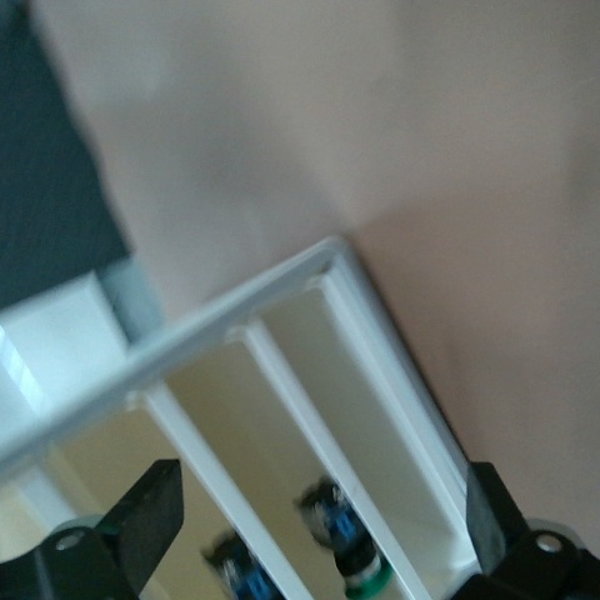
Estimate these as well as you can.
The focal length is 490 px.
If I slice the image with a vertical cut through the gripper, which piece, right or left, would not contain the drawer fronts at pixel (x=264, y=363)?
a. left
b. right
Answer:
b.
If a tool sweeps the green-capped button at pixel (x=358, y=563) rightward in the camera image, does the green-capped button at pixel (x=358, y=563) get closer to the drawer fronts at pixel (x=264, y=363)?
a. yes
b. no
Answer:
b.
